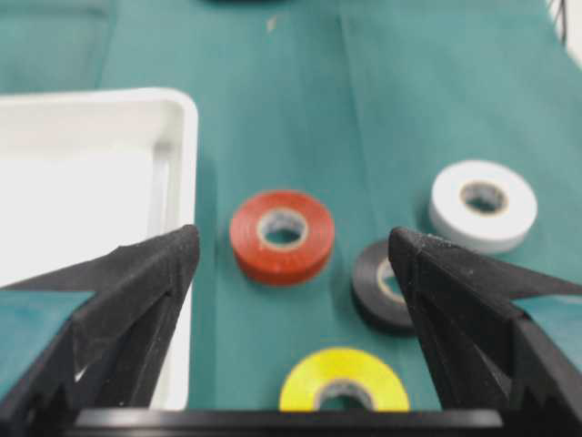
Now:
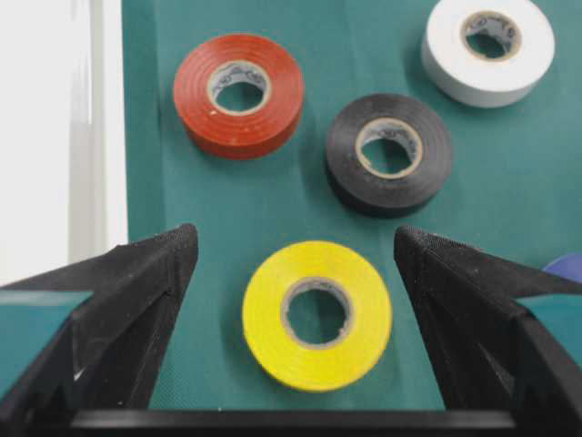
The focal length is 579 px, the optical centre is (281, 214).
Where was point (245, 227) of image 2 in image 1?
[283, 339]
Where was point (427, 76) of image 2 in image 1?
[434, 228]
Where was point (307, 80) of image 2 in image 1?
[337, 228]
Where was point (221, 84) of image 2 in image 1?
[268, 226]
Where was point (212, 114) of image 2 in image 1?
[260, 247]
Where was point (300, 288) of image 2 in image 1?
[330, 389]
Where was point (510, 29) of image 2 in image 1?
[499, 194]
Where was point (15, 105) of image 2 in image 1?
[101, 237]
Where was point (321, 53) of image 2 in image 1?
[348, 208]
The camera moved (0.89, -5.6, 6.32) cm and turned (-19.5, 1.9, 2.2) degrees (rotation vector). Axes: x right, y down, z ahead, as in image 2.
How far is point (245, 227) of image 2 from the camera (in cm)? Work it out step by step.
Match in image 1: (283, 339)
Lens distortion: small
With the camera's turn undone = (283, 339) rotated by (19.5, -1.9, -2.2) degrees = (265, 140)
Parallax in y = 140 − 227 = -87 px
Pixels from centre = 140 − 214 = -74 px
Depth = (focal length × move down − pixels from centre × move ahead) ÷ parallax = (579 × (-5.6) − (-74) × 6.32) ÷ (-87) = (-3242.4 − (-467.68)) ÷ (-87) = -2774.72 ÷ (-87) = 31.9 cm
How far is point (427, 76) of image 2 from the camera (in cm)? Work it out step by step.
Match in image 1: (434, 228)
Lens distortion: small
With the camera's turn undone = (434, 228) rotated by (19.5, -1.9, -2.2) degrees = (418, 19)
Parallax in y = 19 − 76 = -57 px
Pixels from centre = 19 − 214 = -195 px
Depth = (focal length × move down − pixels from centre × move ahead) ÷ parallax = (579 × (-5.6) − (-195) × 6.32) ÷ (-57) = (-3242.4 − (-1232.4)) ÷ (-57) = -2010 ÷ (-57) = 35.3 cm
